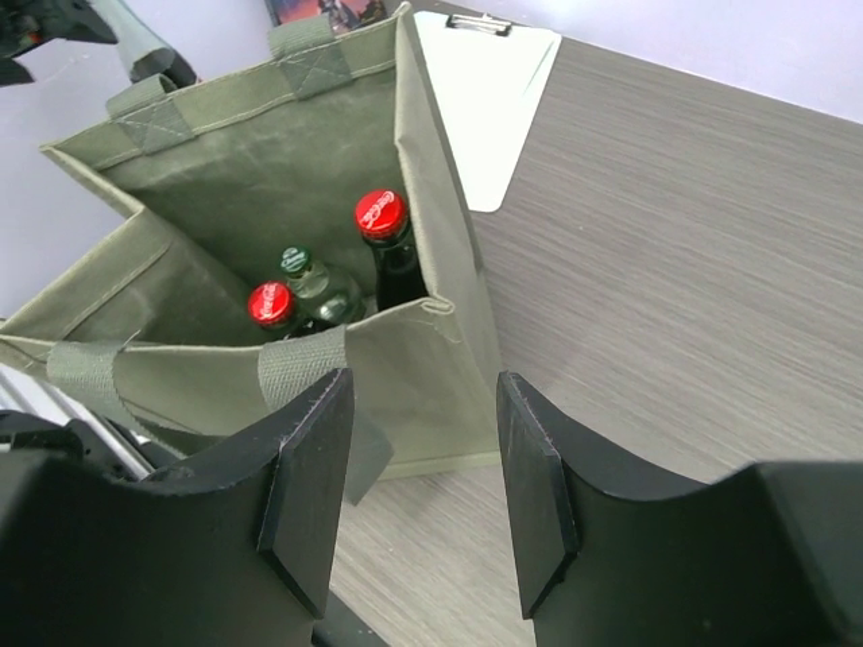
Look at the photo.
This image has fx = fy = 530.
1. Do you know how far the fingertips are from the bag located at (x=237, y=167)?
29.1 cm.
2. How far forward, along the gripper's axis, is the green Chang cap located at (x=294, y=256) from the tips of the jaws?
22.0 cm.
3. From the fingertips, how far forward (along the gripper axis) is the red cap located at (x=382, y=212)?
13.1 cm.
